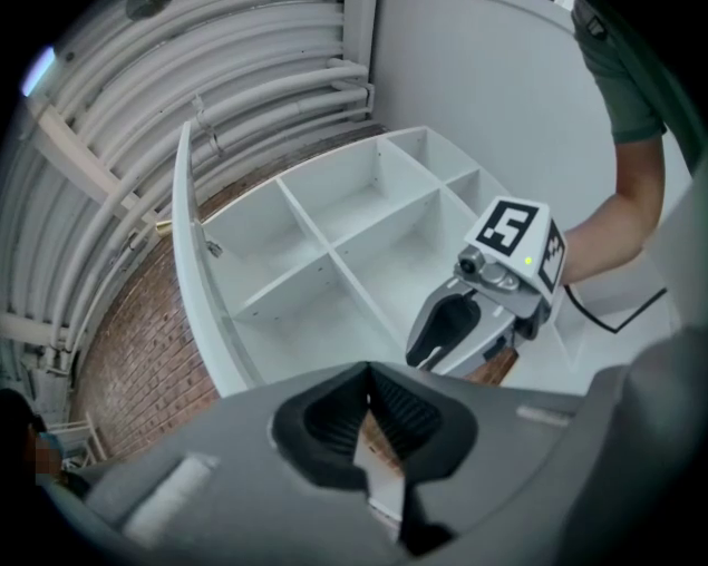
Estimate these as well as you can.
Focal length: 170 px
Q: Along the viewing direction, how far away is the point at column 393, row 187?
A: approximately 638 mm
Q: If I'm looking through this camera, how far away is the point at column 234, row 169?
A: approximately 857 mm
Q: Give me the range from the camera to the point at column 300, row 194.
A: approximately 556 mm
